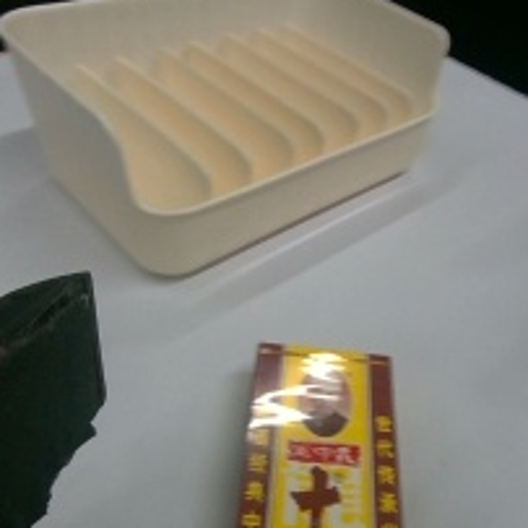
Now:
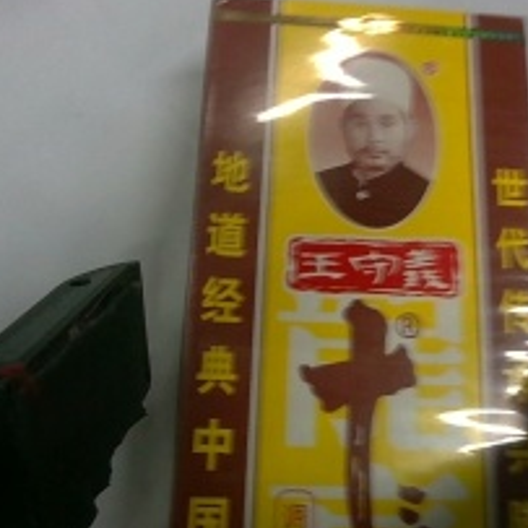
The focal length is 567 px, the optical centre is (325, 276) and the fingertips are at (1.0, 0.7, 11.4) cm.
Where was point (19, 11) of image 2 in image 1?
[161, 343]
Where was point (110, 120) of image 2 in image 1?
[200, 394]
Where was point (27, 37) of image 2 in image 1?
[164, 355]
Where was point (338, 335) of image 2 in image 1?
[307, 480]
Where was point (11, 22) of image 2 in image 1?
[157, 348]
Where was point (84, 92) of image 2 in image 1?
[189, 381]
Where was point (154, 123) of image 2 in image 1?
[221, 397]
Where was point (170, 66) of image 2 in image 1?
[232, 370]
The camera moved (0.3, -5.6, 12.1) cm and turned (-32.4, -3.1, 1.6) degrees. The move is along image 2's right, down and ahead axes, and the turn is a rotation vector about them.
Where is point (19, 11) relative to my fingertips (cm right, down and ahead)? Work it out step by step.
Match in image 1: (161, 343)
Lens distortion: small
With the camera's turn undone = (161, 343) rotated by (32.4, 3.1, -1.6) degrees = (177, 10)
Disparity in x = 177 − 19 = 158 px
Pixels from centre = 177 − 325 = -148 px
Depth = (focal length × move right − pixels from centre × move ahead) / disparity = (567 × 0.3 − (-148) × 12.1) / 158 = (170.1 − (-1790.8)) / 158 = 1960.9 / 158 = 12.4 cm
Right of the camera ≈ -6.8 cm
Down from the camera ≈ -5.9 cm
From the fingertips = (right, down, depth) − fingertips = (-6.8, -5.9, 12.4) − (1.0, 0.7, 11.4) = (-7.8, -6.6, 1.0) cm
Would the fingertips close on that exact spot? no
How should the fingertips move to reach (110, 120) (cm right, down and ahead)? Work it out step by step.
Match in image 1: (200, 394)
Lens distortion: small
With the camera's turn undone = (200, 394) rotated by (32.4, 3.1, -1.6) degrees = (227, 66)
Disparity in x = 227 − 110 = 117 px
Pixels from centre = 227 − 325 = -98 px
Depth = (focal length × move right − pixels from centre × move ahead) / disparity = (567 × 0.3 − (-98) × 12.1) / 117 = (170.1 − (-1185.8)) / 117 = 1355.9 / 117 = 11.6 cm
Right of the camera = (x − centre x) × depth / focal length = (110 − 325) × 11.6 / 567 = -4.4 cm
Down from the camera = (y − centre y) × depth / focal length = (120 − 276) × 11.6 / 567 = -3.2 cm
From the fingertips = (right, down, depth) − fingertips = (-4.4, -3.2, 11.6) − (1.0, 0.7, 11.4) = (-5.4, -3.9, 0.2) cm
Would the fingertips close on that exact spot? no
